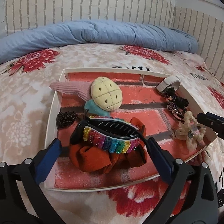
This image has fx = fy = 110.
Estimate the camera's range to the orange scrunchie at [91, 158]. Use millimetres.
I'd estimate 90 mm.
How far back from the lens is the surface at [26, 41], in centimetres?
About 33.3 cm.
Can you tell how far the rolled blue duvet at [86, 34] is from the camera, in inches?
The rolled blue duvet at [86, 34] sits about 17.9 in away.
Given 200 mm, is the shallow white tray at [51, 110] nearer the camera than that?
Yep.
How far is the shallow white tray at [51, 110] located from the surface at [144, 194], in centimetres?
Looks like 17.8 cm.
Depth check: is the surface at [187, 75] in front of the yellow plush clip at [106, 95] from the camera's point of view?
Nope.
